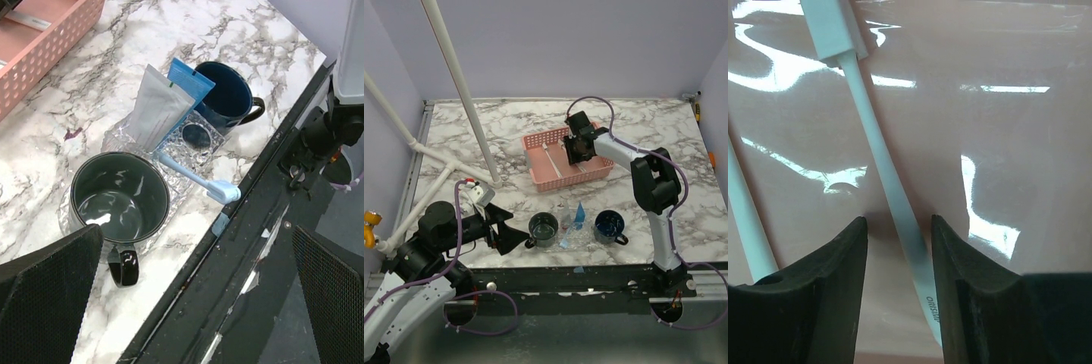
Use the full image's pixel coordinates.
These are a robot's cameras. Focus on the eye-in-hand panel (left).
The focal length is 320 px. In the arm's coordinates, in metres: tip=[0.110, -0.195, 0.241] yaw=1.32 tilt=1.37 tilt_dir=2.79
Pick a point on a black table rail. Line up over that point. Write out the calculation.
Black table rail: at (257, 237)
Going straight down, the gripper lands at: (124, 289)
Error right in the image: about 0.191 m
Error up in the image: about 0.097 m
Image right, in the arm's axes = (cos(yaw), sin(yaw)) = (cos(1.32), sin(1.32)) = (0.248, 0.969)
Image up, in the arm's axes = (-sin(yaw), cos(yaw)) = (-0.969, 0.248)
Move = error right * image right + error up * image up = 0.191 * (0.248, 0.969) + 0.097 * (-0.969, 0.248) = (-0.047, 0.209) m
Goal = tip + move = (0.110, -0.195) + (-0.047, 0.209) = (0.063, 0.014) m
Length of the move = sqrt((-0.047)^2 + 0.209^2) = 0.214 m
Lined up before moving (within 0.02 m)? 0.214 >= 0.02, so no
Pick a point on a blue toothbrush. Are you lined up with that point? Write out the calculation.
Blue toothbrush: at (196, 177)
Going straight down, the gripper lands at: (124, 289)
Error right in the image: about 0.053 m
Error up in the image: about 0.110 m
Image right, in the arm's axes = (cos(yaw), sin(yaw)) = (cos(1.32), sin(1.32)) = (0.248, 0.969)
Image up, in the arm's axes = (-sin(yaw), cos(yaw)) = (-0.969, 0.248)
Move = error right * image right + error up * image up = 0.053 * (0.248, 0.969) + 0.110 * (-0.969, 0.248) = (-0.093, 0.079) m
Goal = tip + move = (0.110, -0.195) + (-0.093, 0.079) = (0.017, -0.116) m
Length of the move = sqrt((-0.093)^2 + 0.079^2) = 0.122 m
Lined up (within 0.02 m)? 0.122 >= 0.02, so no
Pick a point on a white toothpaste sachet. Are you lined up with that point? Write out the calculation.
White toothpaste sachet: at (158, 108)
Going straight down, the gripper lands at: (124, 289)
Error right in the image: about -0.001 m
Error up in the image: about 0.149 m
Image right, in the arm's axes = (cos(yaw), sin(yaw)) = (cos(1.32), sin(1.32)) = (0.248, 0.969)
Image up, in the arm's axes = (-sin(yaw), cos(yaw)) = (-0.969, 0.248)
Move = error right * image right + error up * image up = -0.001 * (0.248, 0.969) + 0.149 * (-0.969, 0.248) = (-0.145, 0.036) m
Goal = tip + move = (0.110, -0.195) + (-0.145, 0.036) = (-0.035, -0.159) m
Length of the move = sqrt((-0.145)^2 + 0.036^2) = 0.149 m
Lined up (within 0.02 m)? 0.149 >= 0.02, so no
